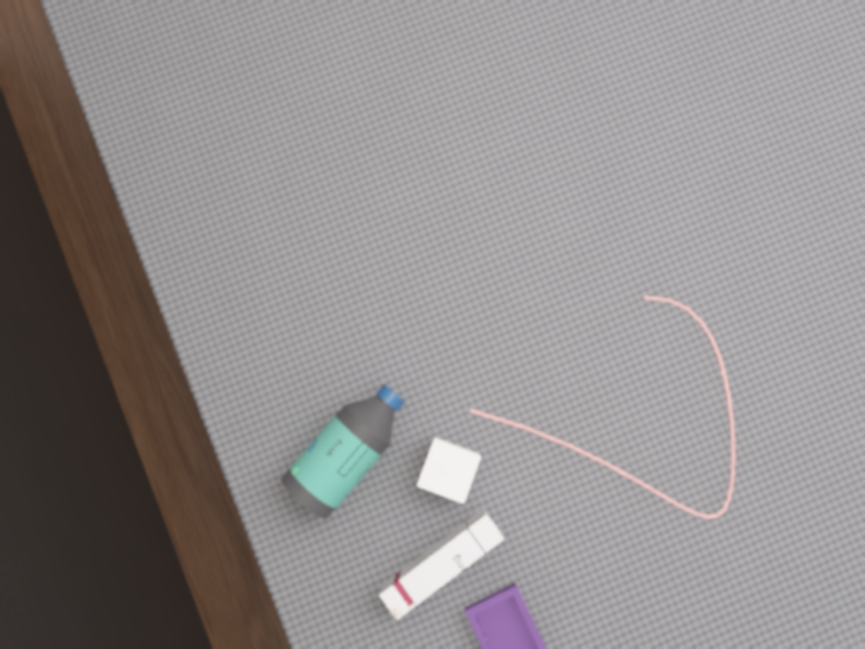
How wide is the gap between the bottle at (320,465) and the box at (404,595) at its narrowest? around 9.2 cm
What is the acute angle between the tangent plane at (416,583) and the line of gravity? around 89°
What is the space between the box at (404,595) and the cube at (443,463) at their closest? around 2.3 cm
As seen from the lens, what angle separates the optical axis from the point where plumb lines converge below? around 6°
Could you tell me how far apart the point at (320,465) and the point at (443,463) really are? around 12.6 cm
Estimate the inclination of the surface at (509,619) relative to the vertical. around 90°
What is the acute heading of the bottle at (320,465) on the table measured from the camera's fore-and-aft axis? around 40°
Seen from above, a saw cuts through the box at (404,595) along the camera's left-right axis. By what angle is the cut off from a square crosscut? around 53°
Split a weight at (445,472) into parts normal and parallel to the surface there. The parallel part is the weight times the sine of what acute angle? around 0°
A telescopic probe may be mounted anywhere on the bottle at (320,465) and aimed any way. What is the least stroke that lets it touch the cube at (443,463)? around 4.1 cm
